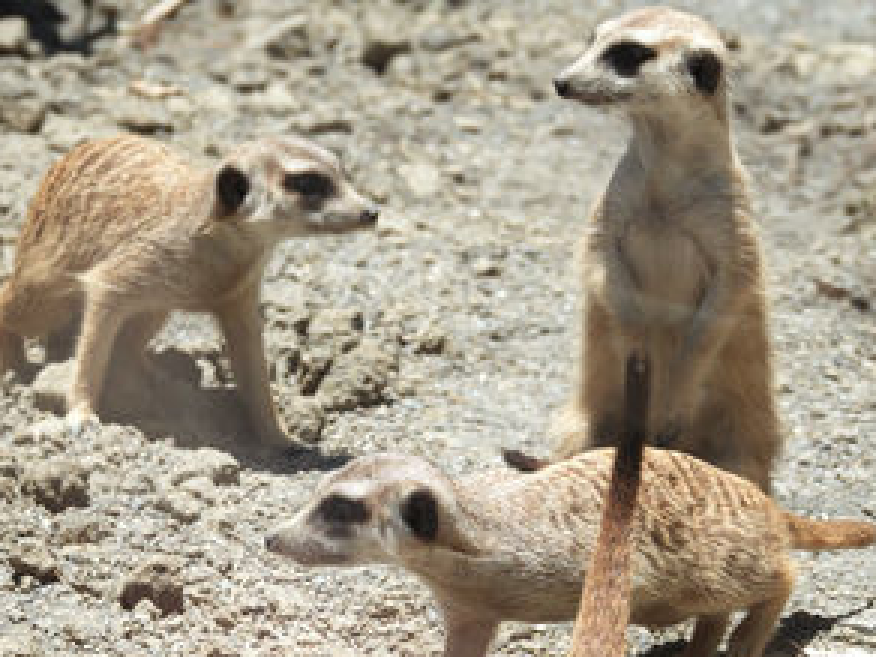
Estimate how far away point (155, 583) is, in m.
3.904
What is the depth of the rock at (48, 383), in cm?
498.4
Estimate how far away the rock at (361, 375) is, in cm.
504.7
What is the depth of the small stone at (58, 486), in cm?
432.4
